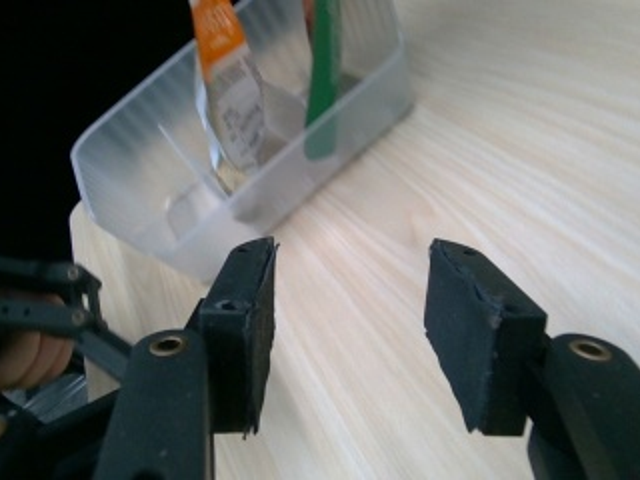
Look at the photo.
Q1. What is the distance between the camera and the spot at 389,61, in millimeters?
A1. 283

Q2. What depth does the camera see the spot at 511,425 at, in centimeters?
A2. 7.5

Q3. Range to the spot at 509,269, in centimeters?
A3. 22.2

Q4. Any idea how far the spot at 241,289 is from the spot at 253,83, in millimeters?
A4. 260

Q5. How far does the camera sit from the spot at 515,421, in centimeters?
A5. 7.5

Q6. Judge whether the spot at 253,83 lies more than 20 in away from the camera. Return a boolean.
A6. False

